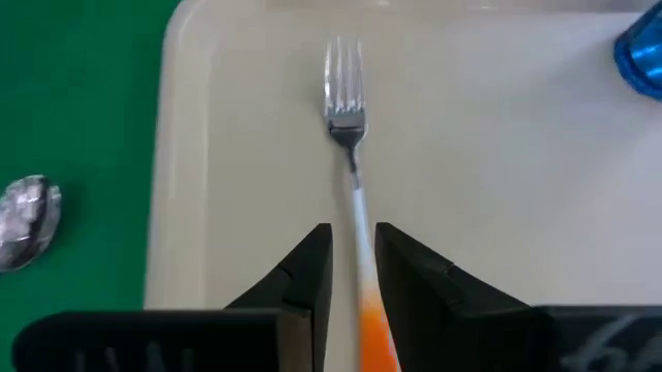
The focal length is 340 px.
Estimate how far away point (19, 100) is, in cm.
20.1
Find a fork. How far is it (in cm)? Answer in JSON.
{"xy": [343, 61], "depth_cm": 22.3}
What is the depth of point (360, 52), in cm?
22.7
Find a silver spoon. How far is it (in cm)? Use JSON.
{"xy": [31, 197], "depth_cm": 16.6}
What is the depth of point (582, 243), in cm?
19.5
